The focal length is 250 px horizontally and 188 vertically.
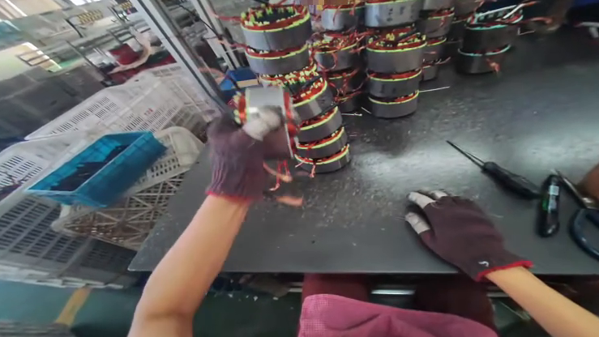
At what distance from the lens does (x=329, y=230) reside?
43.4 centimetres

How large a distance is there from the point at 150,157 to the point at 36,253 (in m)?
0.662

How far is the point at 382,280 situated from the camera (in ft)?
3.337

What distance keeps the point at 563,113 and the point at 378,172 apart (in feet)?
1.410

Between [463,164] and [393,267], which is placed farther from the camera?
[463,164]

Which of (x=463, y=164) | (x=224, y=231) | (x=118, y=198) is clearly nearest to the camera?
(x=224, y=231)

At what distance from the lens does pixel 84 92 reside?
3.576 m

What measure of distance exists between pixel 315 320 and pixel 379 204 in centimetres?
31.0

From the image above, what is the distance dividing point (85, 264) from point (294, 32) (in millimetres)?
1319

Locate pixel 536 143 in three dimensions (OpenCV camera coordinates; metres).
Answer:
(0.453, -0.063, 0.466)

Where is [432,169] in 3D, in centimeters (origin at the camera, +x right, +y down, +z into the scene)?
(25.5, 0.2, 47.8)

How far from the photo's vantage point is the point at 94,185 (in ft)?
2.045

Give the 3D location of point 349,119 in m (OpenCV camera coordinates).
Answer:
(0.137, -0.177, 0.682)

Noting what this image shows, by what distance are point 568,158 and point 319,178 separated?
0.442 meters

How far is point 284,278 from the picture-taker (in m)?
0.887

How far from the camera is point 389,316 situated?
1.718 feet

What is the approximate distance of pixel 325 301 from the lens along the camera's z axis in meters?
0.517

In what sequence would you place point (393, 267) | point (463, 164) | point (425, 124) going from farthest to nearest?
point (425, 124), point (463, 164), point (393, 267)

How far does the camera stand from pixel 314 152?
49.5 centimetres

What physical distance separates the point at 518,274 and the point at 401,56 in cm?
49.5

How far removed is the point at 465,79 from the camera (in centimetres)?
67.4

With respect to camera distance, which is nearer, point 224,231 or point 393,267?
point 224,231
